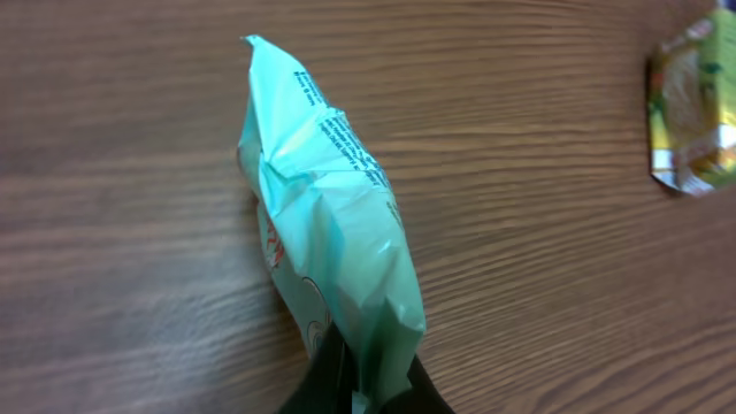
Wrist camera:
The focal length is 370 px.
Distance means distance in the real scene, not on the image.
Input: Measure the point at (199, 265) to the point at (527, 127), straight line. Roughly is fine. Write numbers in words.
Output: Nine inches.
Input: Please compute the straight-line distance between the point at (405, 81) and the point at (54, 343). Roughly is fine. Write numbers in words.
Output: Nine inches.
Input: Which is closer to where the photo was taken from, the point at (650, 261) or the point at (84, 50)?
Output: The point at (84, 50).
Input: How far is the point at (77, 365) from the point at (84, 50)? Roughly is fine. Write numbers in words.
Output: Six inches.
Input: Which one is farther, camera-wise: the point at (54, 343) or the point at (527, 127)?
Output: The point at (527, 127).
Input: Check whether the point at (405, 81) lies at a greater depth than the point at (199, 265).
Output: Yes.
